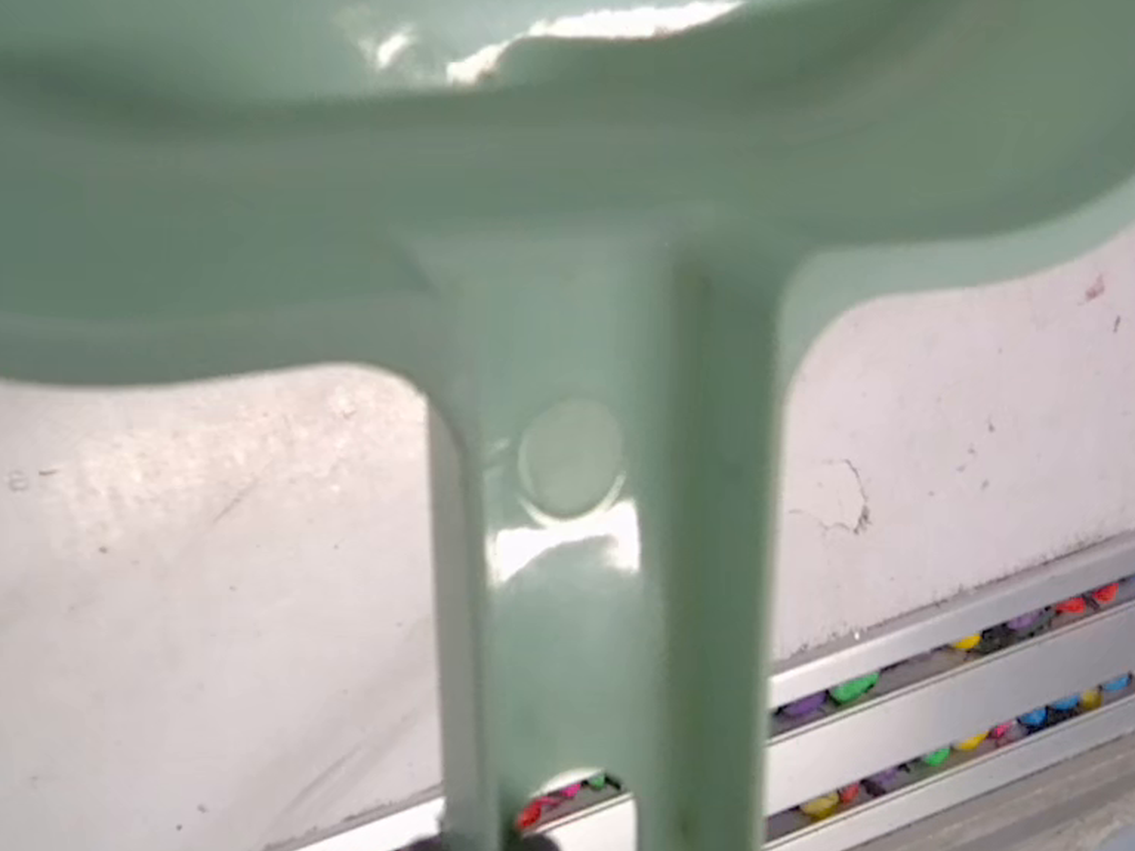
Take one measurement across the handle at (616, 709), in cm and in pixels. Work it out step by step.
Actual size ≈ 2.7 cm
Opposite edges: (443, 715), (762, 704)
Size in the image = √((762 − 443)² + (715 − 704)²) = 319 px
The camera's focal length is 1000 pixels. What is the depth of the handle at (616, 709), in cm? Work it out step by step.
Distance = focal length × actual size / size in the image = 1000 × 2.7 / 319 = 8.5 cm
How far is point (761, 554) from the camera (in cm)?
8.1
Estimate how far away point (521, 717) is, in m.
0.085
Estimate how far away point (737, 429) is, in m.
0.079
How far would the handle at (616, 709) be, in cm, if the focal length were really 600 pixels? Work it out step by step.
Distance = focal length × actual size / size in the image = 600 × 2.7 / 319 = 5.1 cm
